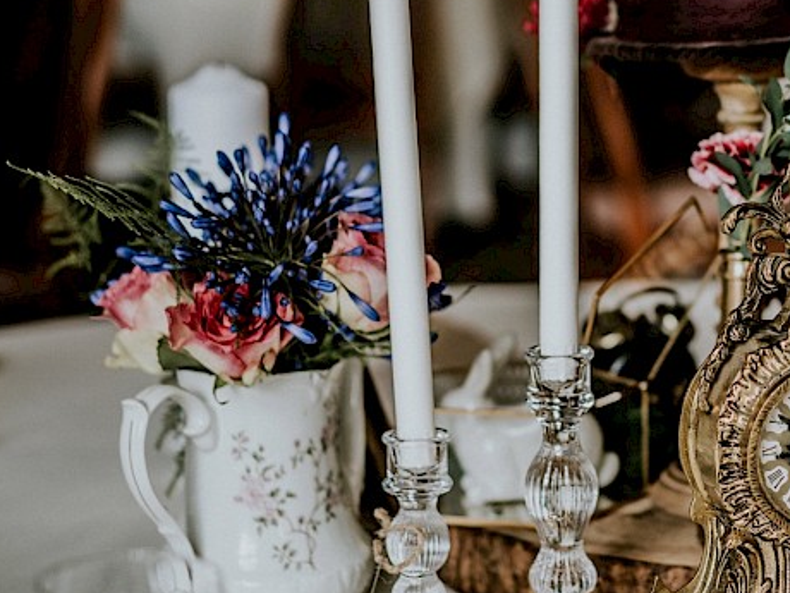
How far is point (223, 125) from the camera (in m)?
1.064
